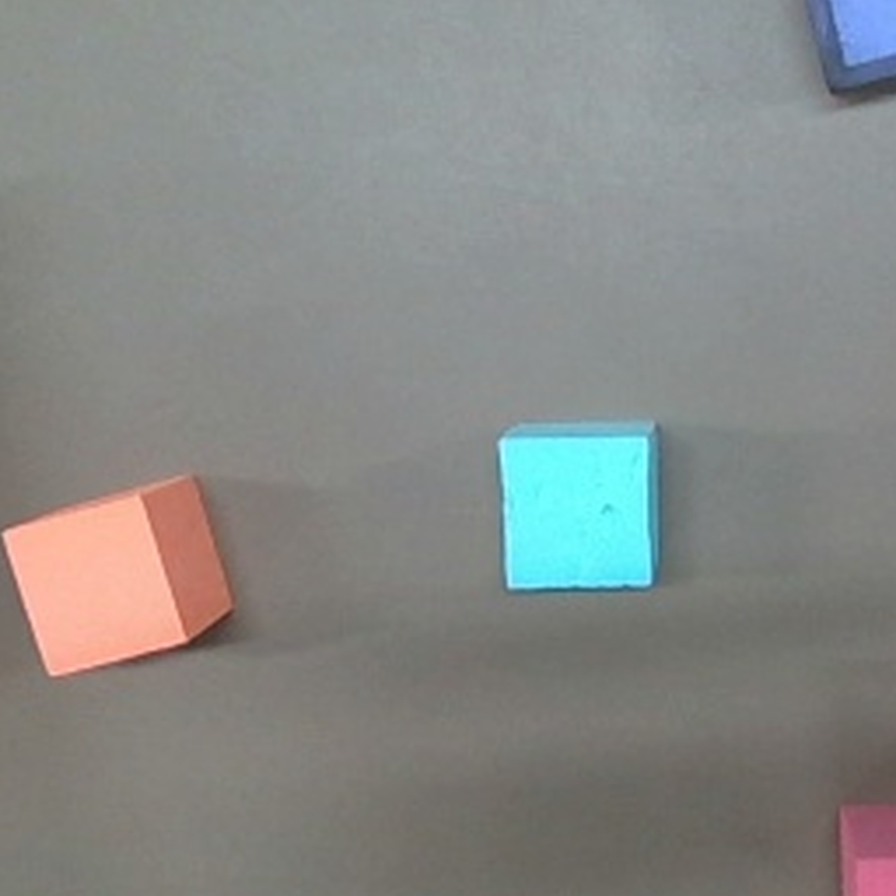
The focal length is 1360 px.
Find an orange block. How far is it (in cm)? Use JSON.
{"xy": [120, 575], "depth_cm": 53.4}
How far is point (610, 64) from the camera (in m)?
0.557
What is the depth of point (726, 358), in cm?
57.5
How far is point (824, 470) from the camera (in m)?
0.582
